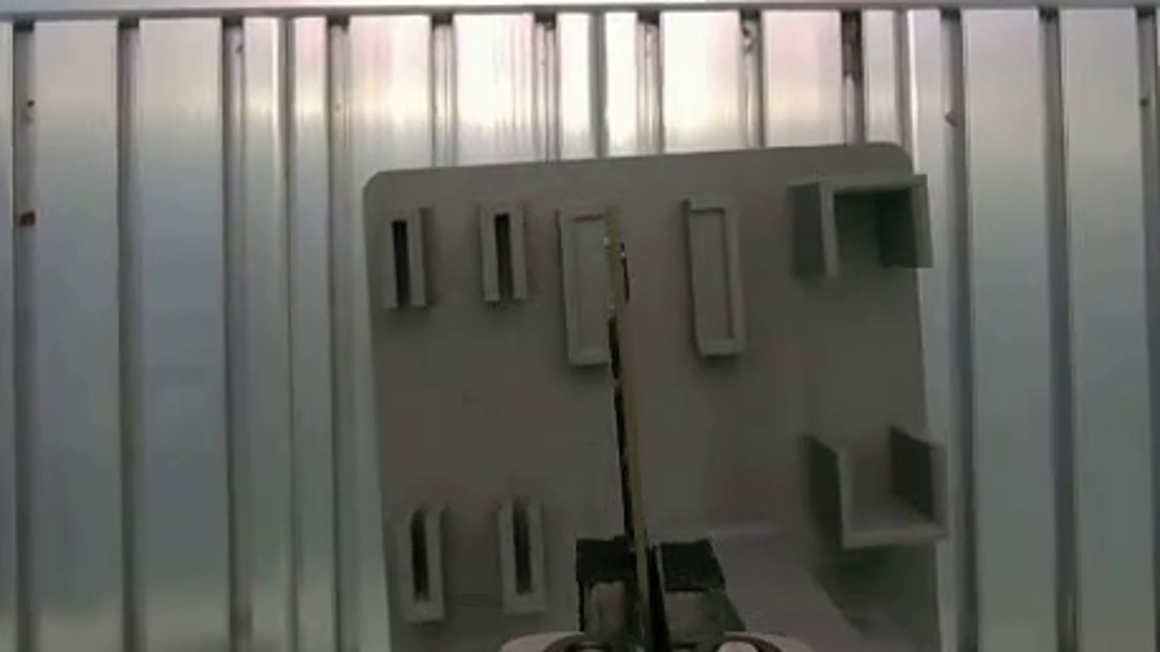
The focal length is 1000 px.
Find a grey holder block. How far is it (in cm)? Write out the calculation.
Location: (711, 213)
Opposite edges: (710, 199), (721, 358)
Size in pixels = sqrt((721 - 710)^2 + (358 - 199)^2) = 159 px
Real size: about 5.8 cm
Depth = focal length * real size / size in pixels = 1000 * 5.8 / 159 = 36.5 cm
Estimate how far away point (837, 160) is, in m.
0.38
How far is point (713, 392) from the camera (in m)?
0.38
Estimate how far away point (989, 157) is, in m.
0.39
